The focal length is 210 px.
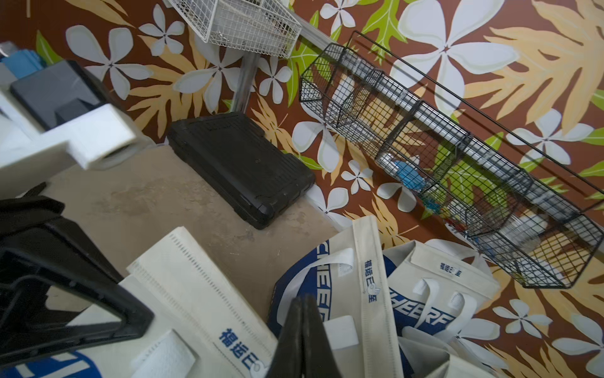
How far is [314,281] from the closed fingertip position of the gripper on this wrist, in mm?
255

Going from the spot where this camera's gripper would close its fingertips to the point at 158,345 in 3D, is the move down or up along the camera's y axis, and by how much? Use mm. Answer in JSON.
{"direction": "down", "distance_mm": 41}

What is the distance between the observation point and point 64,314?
0.423 feet

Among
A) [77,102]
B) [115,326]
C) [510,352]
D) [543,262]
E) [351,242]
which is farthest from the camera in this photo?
[510,352]

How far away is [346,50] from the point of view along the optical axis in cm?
50.6

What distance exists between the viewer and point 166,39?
1.603 feet

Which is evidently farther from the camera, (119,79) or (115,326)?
(119,79)

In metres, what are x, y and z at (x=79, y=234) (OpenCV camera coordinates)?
(-0.138, 0.027, 0.131)

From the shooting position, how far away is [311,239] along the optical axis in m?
0.60

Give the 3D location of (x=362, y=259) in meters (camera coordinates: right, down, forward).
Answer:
(0.081, 0.087, 0.278)

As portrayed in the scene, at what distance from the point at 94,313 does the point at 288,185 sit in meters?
0.48

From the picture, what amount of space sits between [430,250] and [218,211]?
456mm

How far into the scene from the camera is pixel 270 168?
0.61 meters

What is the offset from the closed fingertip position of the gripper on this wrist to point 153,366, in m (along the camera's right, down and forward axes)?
(-0.088, 0.048, 0.031)

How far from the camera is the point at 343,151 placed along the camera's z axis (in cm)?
63.5

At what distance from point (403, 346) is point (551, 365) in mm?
560

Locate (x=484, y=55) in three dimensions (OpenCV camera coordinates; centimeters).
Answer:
(35.5, -23.8, 40.8)

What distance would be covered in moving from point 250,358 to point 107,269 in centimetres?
10.5

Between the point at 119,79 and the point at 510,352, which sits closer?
the point at 119,79

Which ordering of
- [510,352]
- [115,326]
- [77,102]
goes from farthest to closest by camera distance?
[510,352] > [115,326] > [77,102]

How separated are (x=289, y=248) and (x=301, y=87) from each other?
1.403 ft

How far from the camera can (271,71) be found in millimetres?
683

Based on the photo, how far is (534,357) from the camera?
52.2cm

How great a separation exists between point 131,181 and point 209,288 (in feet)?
1.59

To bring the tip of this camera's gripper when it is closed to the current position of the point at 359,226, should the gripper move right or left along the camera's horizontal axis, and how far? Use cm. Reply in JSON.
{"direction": "right", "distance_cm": 8.6}

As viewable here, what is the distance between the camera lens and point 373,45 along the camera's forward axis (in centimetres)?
50.3
